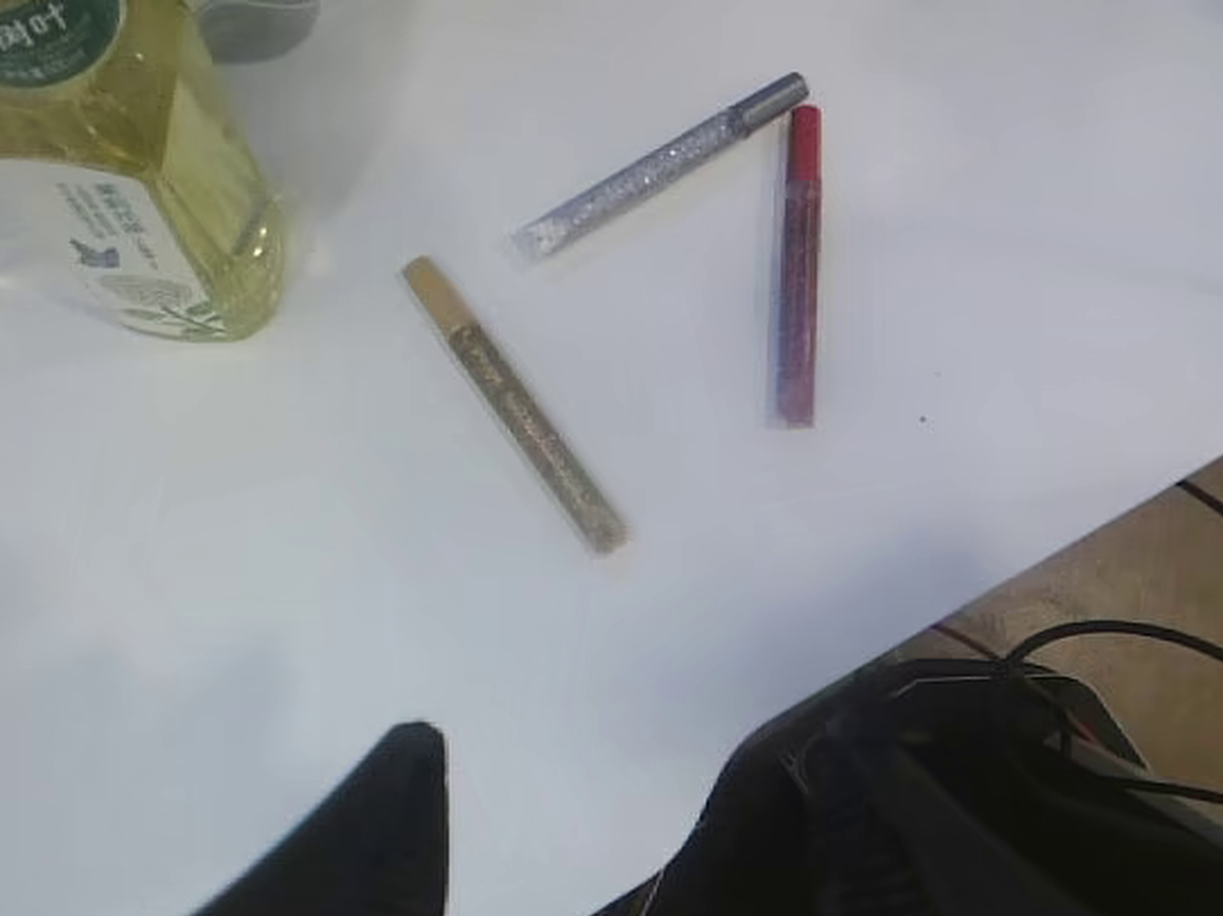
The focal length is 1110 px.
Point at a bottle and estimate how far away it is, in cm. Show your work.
Position in the image: (111, 159)
Endpoints: (11, 201), (224, 108)
Size in the image = √((224 - 11)² + (201 - 108)²) = 232 px
Actual size ≈ 6.3 cm
Distance from the camera = focal length · actual size / size in the image = 1110 · 6.3 / 232 = 30.1 cm
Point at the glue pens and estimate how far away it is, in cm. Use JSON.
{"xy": [513, 407], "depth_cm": 40.6}
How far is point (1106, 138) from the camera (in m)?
0.454
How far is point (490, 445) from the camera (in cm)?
40.8
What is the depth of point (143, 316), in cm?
38.2
